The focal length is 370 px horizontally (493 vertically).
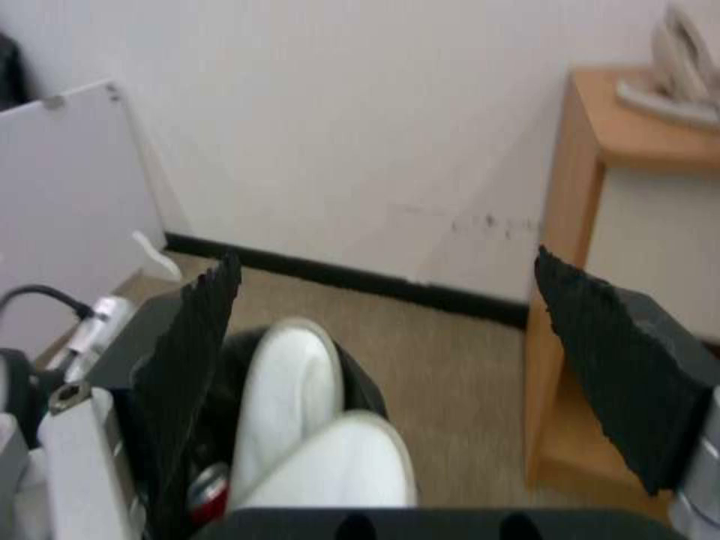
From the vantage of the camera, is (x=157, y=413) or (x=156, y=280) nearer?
(x=157, y=413)

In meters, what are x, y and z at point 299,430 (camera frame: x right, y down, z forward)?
(-0.051, 0.100, 0.306)

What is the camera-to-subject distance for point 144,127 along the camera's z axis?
1.033 meters

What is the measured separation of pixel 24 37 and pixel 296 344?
50.16 inches

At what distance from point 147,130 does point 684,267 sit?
1.184m

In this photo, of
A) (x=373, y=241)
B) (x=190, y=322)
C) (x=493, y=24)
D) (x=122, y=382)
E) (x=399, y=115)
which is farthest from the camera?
(x=373, y=241)

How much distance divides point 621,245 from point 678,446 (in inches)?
16.67

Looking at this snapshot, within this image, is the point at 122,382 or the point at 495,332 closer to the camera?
the point at 122,382

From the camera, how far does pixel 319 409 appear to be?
30.9 cm

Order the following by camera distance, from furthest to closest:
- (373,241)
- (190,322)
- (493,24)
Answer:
(373,241) > (493,24) > (190,322)

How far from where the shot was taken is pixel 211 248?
3.696 ft

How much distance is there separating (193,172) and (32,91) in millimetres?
577

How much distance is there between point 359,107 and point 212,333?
0.752 meters

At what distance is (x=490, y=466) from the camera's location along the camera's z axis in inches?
26.18

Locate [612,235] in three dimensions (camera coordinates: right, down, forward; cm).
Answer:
(28.8, -3.0, 42.2)

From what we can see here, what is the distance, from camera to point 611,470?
0.581 m

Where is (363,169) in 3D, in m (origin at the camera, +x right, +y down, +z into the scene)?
(0.004, -0.174, 0.858)

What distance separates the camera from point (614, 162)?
383 mm

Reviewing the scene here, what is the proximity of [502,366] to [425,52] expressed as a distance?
20.49 inches

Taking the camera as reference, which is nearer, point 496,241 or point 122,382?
point 122,382

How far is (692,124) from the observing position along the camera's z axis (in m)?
0.405

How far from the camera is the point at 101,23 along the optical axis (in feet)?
3.079

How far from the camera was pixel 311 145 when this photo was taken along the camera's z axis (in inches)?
34.56
